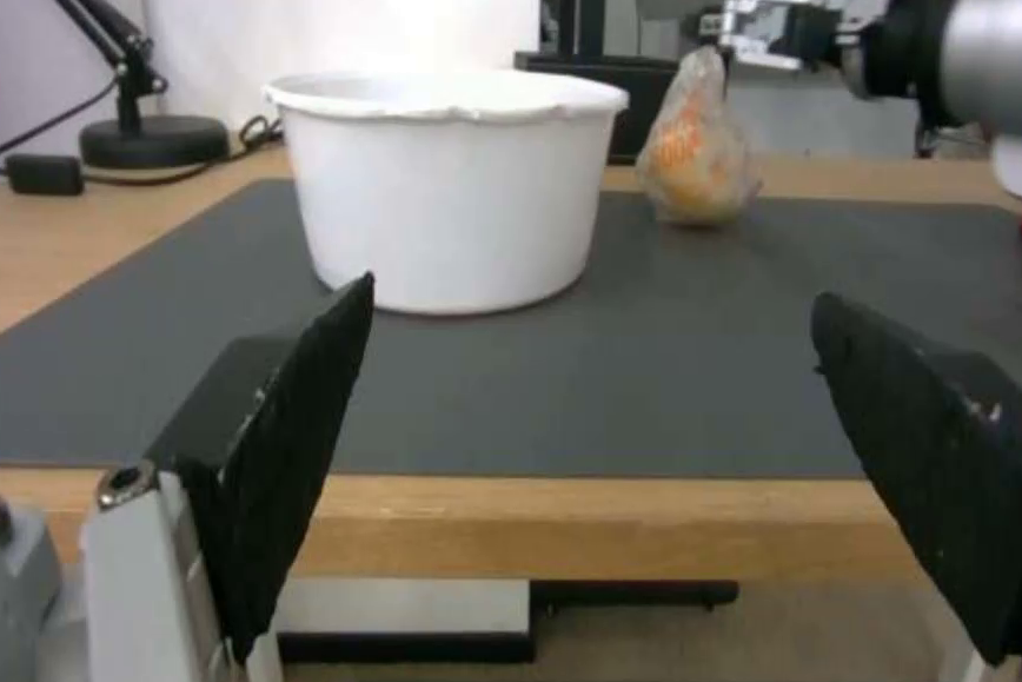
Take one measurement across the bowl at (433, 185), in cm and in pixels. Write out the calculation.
True span ≈ 18.3 cm
Edge pixels: (294, 182), (599, 190)
Apparent span = √((599 − 294)² + (190 − 182)²) = 305 px
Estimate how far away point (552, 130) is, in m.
0.312
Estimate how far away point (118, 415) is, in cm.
24.7
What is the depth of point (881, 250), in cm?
47.5
